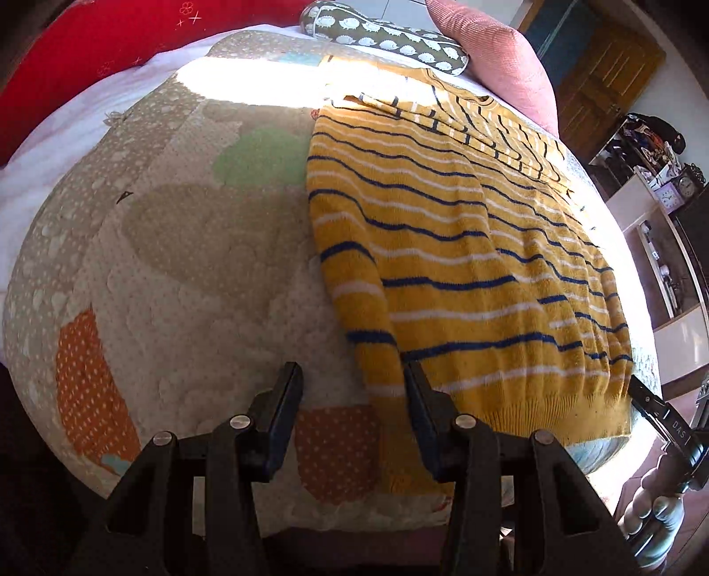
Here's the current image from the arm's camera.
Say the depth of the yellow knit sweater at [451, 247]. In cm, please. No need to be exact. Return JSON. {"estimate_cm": 17}
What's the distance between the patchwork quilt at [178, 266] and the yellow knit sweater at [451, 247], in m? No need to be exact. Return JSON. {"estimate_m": 0.16}
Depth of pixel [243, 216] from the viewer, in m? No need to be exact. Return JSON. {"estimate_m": 0.15}
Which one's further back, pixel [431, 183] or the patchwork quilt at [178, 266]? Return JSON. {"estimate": "pixel [431, 183]"}
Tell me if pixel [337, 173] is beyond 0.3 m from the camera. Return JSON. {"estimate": false}
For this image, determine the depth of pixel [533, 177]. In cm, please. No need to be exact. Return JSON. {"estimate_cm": 28}
